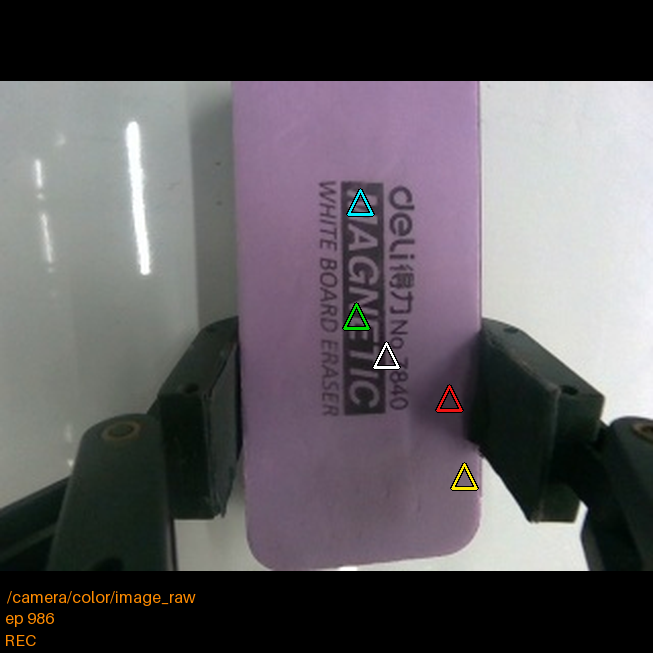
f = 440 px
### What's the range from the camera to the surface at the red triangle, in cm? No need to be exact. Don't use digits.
Nine centimetres.

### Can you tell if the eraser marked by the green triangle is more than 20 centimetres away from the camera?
No.

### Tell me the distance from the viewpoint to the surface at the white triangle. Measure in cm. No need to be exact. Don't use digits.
Nine centimetres.

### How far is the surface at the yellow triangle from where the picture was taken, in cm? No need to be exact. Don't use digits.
Ten centimetres.

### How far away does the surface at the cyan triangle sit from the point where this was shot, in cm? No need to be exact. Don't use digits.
Nine centimetres.

